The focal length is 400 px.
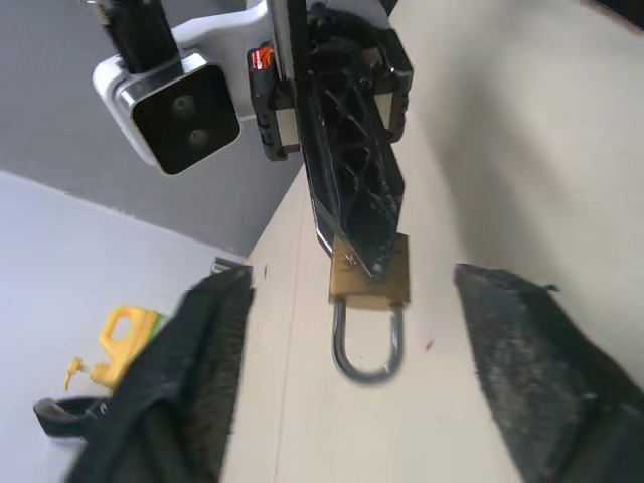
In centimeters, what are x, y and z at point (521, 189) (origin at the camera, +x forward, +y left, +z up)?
(21.0, -10.8, 2.6)

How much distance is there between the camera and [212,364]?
0.069 m

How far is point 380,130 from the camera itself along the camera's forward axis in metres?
0.131

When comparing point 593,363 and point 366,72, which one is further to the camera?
point 366,72

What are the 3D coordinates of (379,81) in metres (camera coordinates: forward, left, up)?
(0.161, -0.025, 0.064)

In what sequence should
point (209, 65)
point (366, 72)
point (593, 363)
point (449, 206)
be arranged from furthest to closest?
point (449, 206), point (209, 65), point (366, 72), point (593, 363)

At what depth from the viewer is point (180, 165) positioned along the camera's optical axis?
19.5 cm

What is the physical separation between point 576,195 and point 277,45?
14.5 centimetres

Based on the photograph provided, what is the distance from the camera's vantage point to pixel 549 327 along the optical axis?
6.8 centimetres

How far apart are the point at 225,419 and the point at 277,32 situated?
120 mm

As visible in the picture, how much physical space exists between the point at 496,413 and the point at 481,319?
0.064ft

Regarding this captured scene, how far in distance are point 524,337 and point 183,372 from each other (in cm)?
5.9

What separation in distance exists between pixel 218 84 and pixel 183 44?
0.024 m

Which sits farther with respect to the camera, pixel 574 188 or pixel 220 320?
pixel 574 188

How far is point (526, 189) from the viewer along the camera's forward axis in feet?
0.679

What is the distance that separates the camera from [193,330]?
0.070m

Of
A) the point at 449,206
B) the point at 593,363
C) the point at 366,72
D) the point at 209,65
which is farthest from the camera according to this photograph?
the point at 449,206

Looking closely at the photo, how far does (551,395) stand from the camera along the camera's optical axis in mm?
63

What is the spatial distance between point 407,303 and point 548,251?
106 mm

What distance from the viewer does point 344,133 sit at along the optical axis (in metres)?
0.126

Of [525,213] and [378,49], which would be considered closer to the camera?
[378,49]

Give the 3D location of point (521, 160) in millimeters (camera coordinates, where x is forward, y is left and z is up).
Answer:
(218, -112, 43)

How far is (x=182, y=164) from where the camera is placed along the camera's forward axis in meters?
0.195
